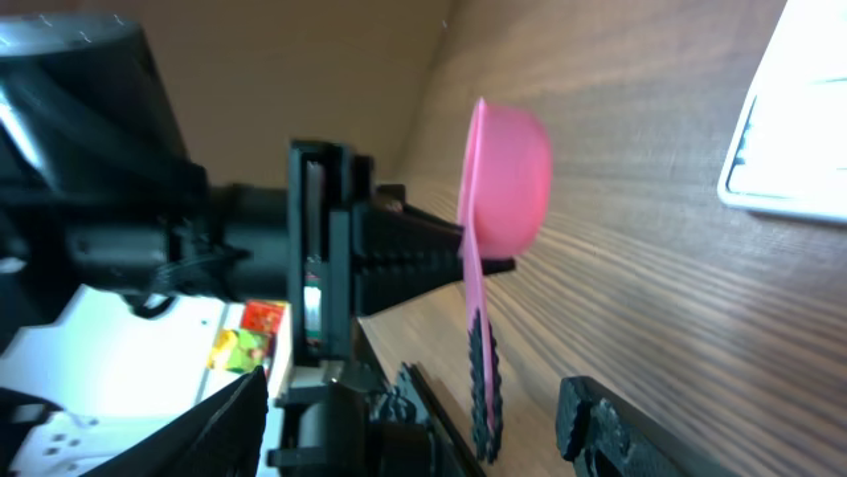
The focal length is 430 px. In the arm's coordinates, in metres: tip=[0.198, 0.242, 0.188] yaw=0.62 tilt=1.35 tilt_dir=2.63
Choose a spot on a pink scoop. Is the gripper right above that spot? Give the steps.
Pink scoop: pixel (507, 172)
Spot straight below the gripper: (495, 409)
Gap right in the image ≈ -0.004 m
Gap up in the image ≈ 0.094 m
Image right, in the arm's axes = (cos(yaw), sin(yaw)) = (cos(0.62), sin(0.62)) = (0.814, 0.581)
Image up, in the arm's axes = (-sin(yaw), cos(yaw)) = (-0.581, 0.814)
Move = gap right × image right + gap up × image up = -0.004 × (0.814, 0.581) + 0.094 × (-0.581, 0.814) = (-0.058, 0.074) m
New position = tip + move = (0.198, 0.242) + (-0.058, 0.074) = (0.140, 0.316) m
Length of the move = √((-0.058)² + 0.074²) = 0.094 m
Lined up (within 0.02 m)? 0.094 ≥ 0.02, so no
